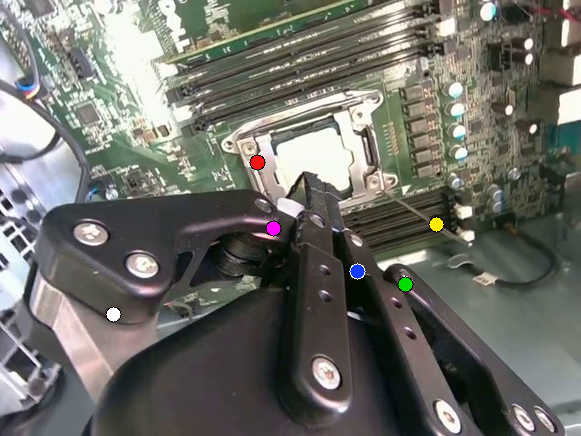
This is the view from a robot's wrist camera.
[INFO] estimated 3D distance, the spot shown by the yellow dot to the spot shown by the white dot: 0.234 metres
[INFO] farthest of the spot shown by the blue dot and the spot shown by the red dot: the spot shown by the red dot
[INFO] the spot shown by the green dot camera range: 0.113 metres
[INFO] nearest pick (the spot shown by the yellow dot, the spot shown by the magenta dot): the spot shown by the magenta dot
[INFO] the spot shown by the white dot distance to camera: 0.066 metres
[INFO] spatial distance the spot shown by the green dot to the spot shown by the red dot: 0.141 metres
